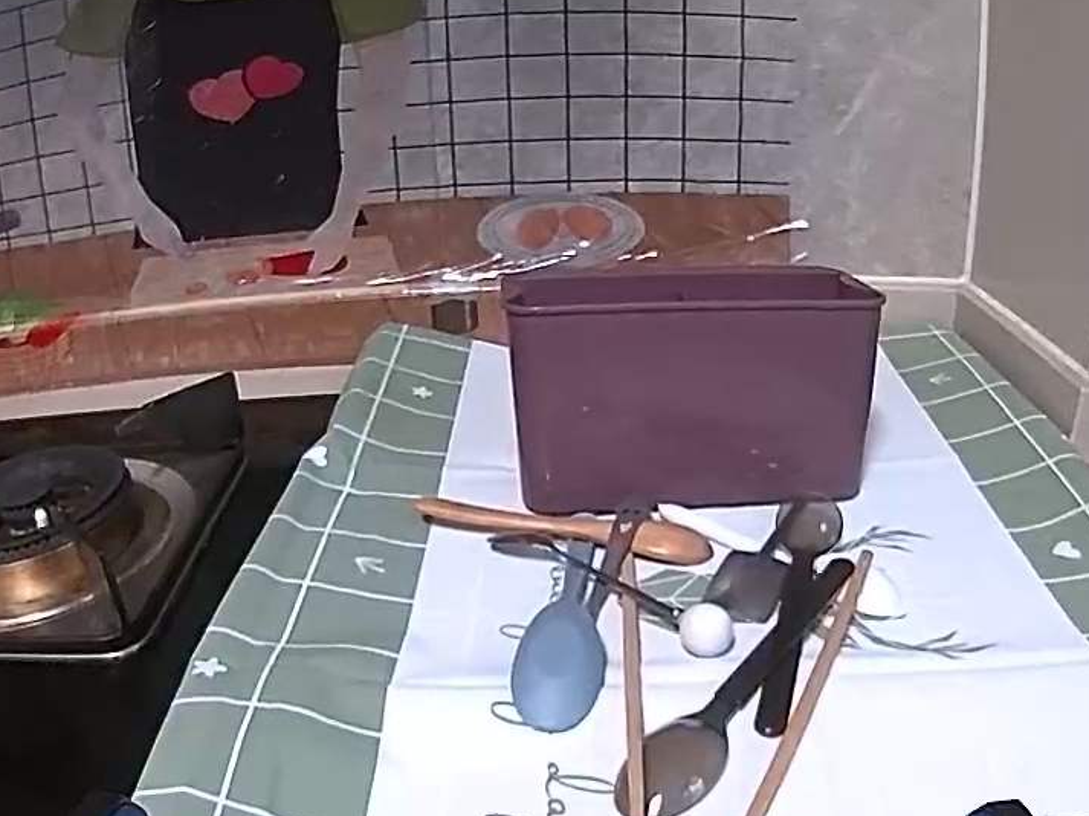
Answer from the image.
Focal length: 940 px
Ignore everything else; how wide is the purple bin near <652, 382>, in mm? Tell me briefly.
The width across the purple bin near <652, 382> works out to 180 millimeters.

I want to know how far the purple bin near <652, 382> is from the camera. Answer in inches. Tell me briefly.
From the viewpoint of this photo, the purple bin near <652, 382> is 17.6 inches away.

